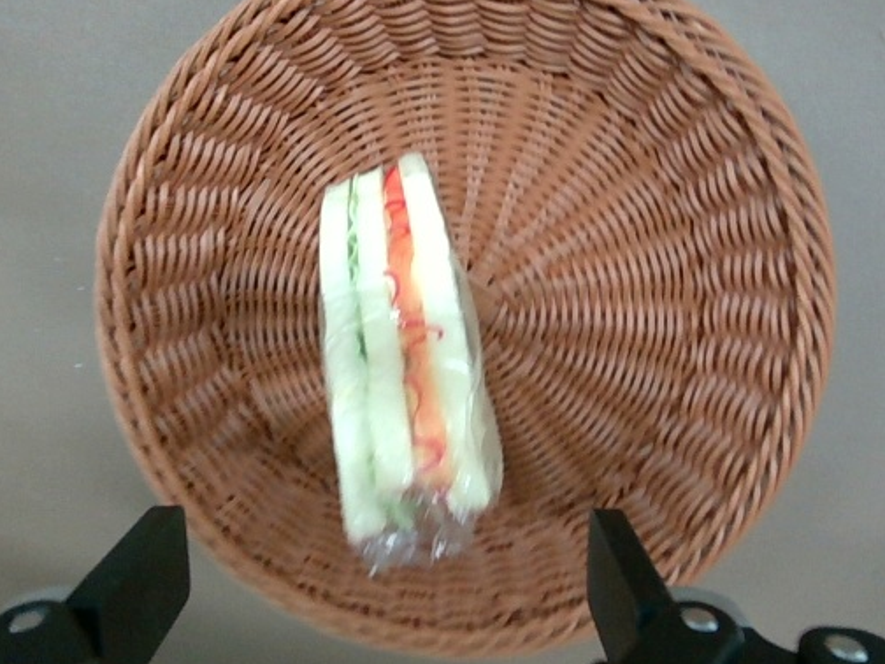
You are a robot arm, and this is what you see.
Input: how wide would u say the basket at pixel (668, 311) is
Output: 28.6 centimetres
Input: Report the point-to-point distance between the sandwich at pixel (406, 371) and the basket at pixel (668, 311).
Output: 13.9 centimetres
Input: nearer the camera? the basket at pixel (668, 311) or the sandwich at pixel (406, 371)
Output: the sandwich
